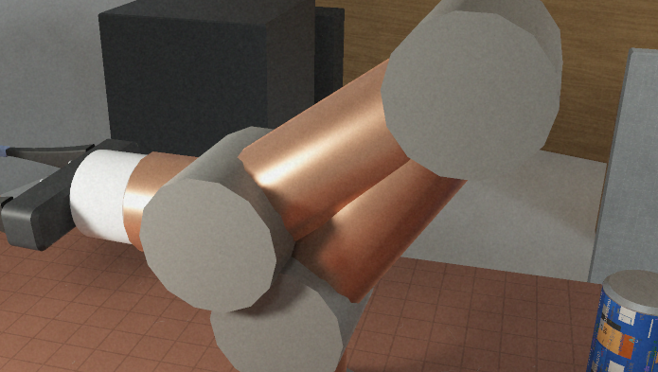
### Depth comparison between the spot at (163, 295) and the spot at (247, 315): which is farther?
spot at (163, 295)

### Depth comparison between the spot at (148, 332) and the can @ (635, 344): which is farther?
spot at (148, 332)

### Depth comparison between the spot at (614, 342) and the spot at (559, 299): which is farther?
spot at (559, 299)

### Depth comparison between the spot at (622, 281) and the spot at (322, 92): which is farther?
spot at (322, 92)

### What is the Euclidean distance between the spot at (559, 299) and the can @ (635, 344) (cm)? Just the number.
22.5

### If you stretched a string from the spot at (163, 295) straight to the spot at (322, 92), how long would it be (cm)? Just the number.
182.6

